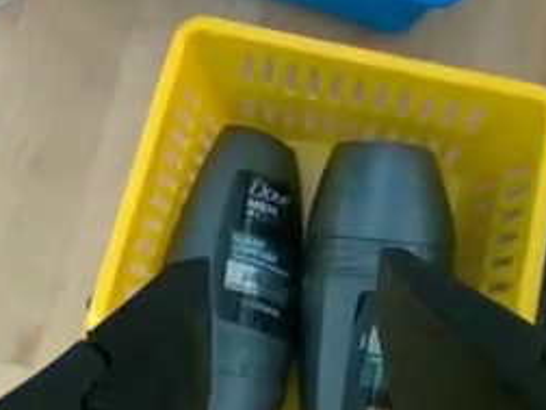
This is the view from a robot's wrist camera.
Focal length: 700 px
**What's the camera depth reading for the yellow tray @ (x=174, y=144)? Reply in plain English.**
Approximately 21.2 cm.

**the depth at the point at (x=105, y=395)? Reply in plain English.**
I'd estimate 6.3 cm.

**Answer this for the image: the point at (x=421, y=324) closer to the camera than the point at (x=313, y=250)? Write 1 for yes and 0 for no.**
1

